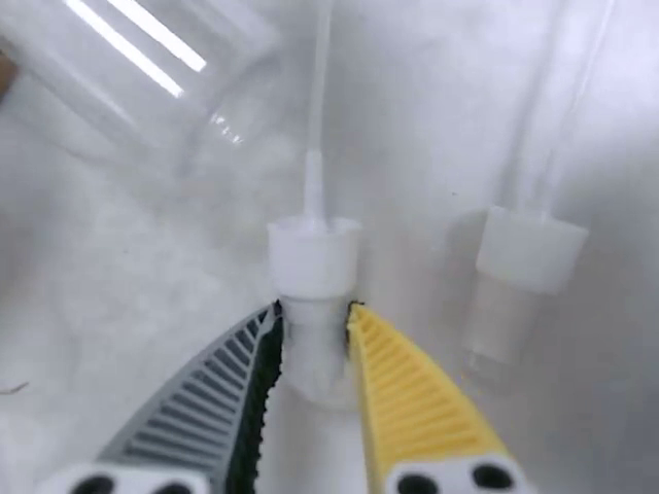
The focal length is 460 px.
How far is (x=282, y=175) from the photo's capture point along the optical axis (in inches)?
5.24

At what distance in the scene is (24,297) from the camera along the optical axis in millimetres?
147

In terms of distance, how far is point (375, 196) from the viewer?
0.437 ft

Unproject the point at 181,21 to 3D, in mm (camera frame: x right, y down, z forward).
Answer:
(-42, -63, 130)

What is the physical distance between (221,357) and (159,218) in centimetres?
5.4

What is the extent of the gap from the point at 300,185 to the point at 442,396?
69mm

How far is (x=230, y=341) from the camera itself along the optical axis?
0.110 metres

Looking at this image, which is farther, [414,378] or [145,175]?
[145,175]

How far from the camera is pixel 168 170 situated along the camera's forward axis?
13.5 centimetres

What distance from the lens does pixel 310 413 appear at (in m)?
0.143

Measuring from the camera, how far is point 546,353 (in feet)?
0.440

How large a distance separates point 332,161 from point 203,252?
47 mm

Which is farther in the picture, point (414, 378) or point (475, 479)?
point (414, 378)

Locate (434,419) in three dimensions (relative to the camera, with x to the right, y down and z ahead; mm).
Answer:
(20, 33, 91)

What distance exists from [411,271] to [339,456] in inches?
2.42

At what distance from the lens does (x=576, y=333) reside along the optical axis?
13.2cm

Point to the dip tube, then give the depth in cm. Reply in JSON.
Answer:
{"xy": [320, 92], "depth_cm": 13.0}
